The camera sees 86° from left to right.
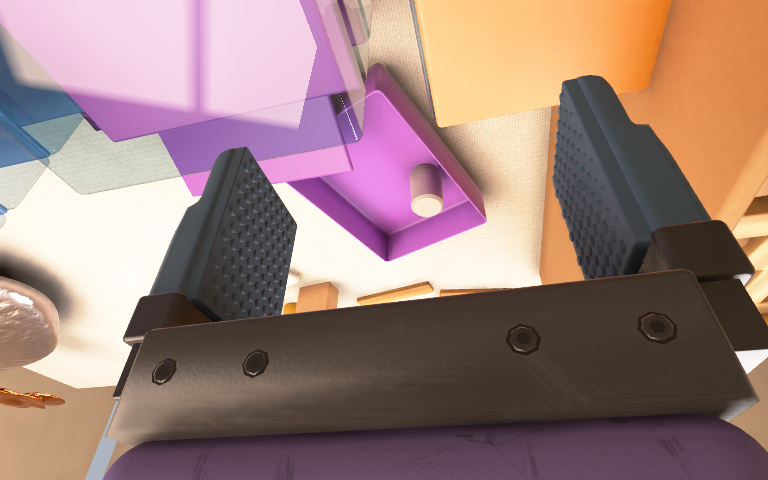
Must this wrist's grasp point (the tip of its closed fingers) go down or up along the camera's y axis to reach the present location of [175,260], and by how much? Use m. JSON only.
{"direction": "down", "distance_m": 0.028}

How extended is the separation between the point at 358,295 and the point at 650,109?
2.757 ft

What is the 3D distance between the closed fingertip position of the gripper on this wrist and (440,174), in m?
0.595

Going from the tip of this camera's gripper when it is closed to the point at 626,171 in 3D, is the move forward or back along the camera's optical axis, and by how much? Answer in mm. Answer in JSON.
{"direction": "back", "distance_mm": 47}

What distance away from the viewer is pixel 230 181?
0.376ft

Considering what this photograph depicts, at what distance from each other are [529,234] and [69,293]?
115.6cm

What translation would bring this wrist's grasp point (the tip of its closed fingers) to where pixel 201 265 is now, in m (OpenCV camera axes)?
(-0.050, 0.029, -0.032)

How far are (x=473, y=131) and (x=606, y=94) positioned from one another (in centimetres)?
58.3

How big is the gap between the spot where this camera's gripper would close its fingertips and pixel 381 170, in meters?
0.601

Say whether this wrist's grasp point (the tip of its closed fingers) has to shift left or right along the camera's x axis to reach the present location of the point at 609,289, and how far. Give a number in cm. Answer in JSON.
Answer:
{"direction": "right", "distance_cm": 2.7}

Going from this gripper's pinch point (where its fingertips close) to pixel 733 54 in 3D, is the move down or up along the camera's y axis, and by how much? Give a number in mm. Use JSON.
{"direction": "up", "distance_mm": 71}

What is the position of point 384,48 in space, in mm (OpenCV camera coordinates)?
(1, -255, 554)

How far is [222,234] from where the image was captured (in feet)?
0.343

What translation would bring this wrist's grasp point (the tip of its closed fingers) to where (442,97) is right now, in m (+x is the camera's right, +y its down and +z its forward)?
(0.038, -0.085, 0.187)

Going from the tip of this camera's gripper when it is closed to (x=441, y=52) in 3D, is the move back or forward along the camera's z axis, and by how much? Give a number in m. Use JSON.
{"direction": "forward", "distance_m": 0.160}

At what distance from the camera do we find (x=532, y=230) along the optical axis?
2.786 ft

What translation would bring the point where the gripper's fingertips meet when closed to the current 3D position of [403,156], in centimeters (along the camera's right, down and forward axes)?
(2.6, -11.7, 56.7)

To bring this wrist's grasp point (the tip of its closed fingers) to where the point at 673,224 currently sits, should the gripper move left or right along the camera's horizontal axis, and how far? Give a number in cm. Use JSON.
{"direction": "right", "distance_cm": 4.4}

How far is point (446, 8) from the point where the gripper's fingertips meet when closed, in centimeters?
18.8

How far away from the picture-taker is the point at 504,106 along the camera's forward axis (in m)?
0.322
